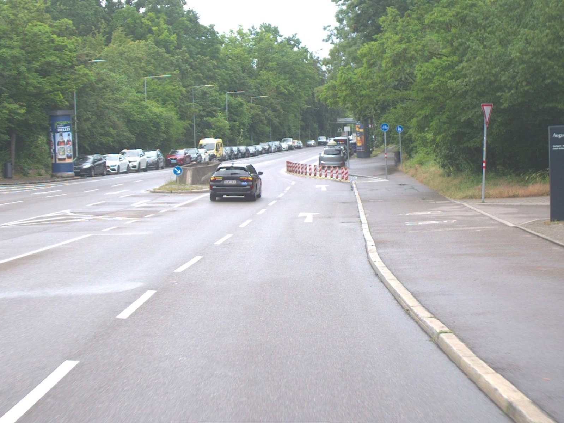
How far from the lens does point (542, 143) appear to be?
4626 cm

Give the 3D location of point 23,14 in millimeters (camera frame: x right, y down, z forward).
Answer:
(-15631, -11830, 72747)

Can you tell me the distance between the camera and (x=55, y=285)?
1663cm

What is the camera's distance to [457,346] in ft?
35.5

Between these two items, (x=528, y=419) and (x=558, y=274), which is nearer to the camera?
(x=528, y=419)

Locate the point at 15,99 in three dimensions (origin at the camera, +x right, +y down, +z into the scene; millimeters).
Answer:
(-15808, -6607, 71337)

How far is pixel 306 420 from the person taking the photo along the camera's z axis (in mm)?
7727

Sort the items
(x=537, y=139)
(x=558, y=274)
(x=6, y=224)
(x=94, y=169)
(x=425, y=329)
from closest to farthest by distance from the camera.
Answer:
(x=425, y=329) < (x=558, y=274) < (x=6, y=224) < (x=537, y=139) < (x=94, y=169)

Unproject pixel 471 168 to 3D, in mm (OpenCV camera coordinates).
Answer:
(8741, -1972, 55930)

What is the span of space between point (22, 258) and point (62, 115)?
5472 cm

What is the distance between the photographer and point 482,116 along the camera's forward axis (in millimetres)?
44971

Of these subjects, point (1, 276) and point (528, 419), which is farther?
point (1, 276)

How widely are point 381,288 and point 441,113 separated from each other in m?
31.8

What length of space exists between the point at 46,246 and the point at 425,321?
12.3 m

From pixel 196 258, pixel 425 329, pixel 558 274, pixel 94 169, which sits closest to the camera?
pixel 425 329

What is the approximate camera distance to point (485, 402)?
859cm

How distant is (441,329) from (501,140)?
3428cm

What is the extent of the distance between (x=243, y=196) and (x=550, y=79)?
38.8ft

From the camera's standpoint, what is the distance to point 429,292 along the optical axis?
1521 centimetres

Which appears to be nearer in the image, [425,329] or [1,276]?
[425,329]

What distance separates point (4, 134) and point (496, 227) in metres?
49.6

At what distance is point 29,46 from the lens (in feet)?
247

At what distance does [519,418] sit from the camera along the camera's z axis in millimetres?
7864
